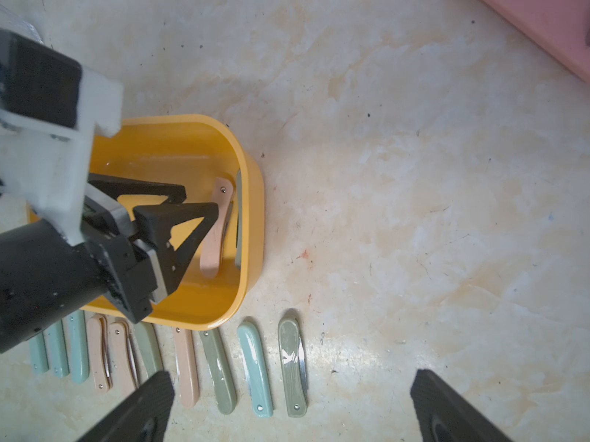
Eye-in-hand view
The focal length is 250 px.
> Which object, the point at (405,399) or the point at (527,24), has more distance to the camera? Return JSON.
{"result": "point at (405,399)"}
> dist the point at (462,166) to the point at (518,41) (centimetres)? Return JSON.
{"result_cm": 9}
> Tell me how far into the scene the point at (290,332) sits, measured from the camera. In centimetres, please. Return JSON.
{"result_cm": 25}
> Report the depth value at the point at (86,358). In centimetres, please. Return JSON.
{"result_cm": 32}
> What depth does the camera see the point at (462,166) at (centimetres)? Return JSON.
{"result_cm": 20}
> What's the z-distance of the point at (518,41) from the camera (centimetres)? Return JSON.
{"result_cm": 19}
> The point at (275,118) — depth (centimetres)? Return JSON.
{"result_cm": 24}
